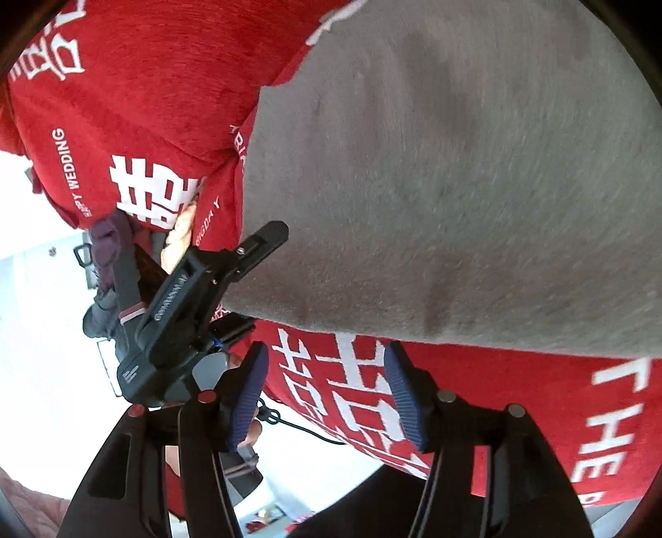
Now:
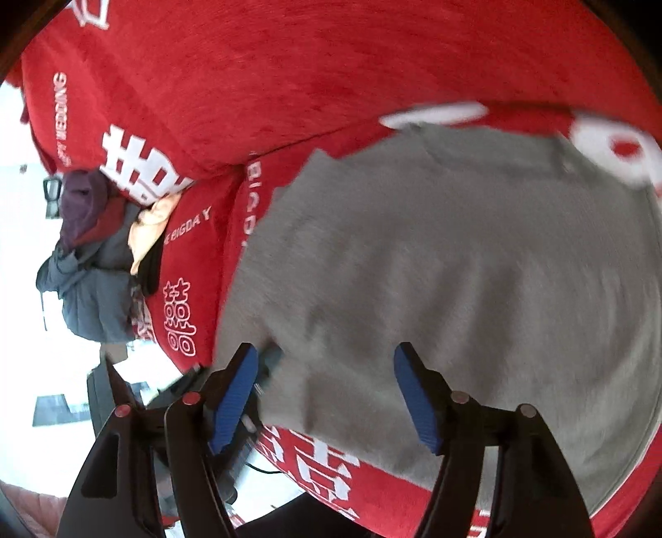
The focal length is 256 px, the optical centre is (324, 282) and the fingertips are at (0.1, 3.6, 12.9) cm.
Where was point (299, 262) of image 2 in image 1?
[273, 178]
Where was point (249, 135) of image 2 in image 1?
[214, 103]
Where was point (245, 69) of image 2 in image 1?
[185, 48]
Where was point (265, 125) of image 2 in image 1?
[221, 86]
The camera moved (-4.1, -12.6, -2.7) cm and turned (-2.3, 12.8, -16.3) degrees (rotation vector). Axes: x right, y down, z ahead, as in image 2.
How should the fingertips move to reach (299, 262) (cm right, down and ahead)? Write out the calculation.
Same point in image 1: (273, 178)
Lens distortion: too large to triangulate
Estimated depth ≈ 23.8 cm
Right of the camera = (x − centre x) × depth / focal length = (299 − 324) × 23.8 / 256 = -2.3 cm
Down from the camera = (y − centre y) × depth / focal length = (262 − 282) × 23.8 / 256 = -1.9 cm
Offset = (right, down, depth) − fingertips = (-2.3, -1.9, 23.8) − (0.1, 3.6, 12.9) = (-2.4, -5.5, 10.9) cm
Would the fingertips close on that exact spot? no
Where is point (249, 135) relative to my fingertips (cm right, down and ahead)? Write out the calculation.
Same point in image 1: (214, 103)
Lens distortion: too large to triangulate
Estimated depth ≈ 25.0 cm
Right of the camera ≈ -8.7 cm
Down from the camera ≈ -16.9 cm
Offset = (right, down, depth) − fingertips = (-8.7, -16.9, 25.0) − (0.1, 3.6, 12.9) = (-8.8, -20.5, 12.1) cm
Would the fingertips close on that exact spot? no
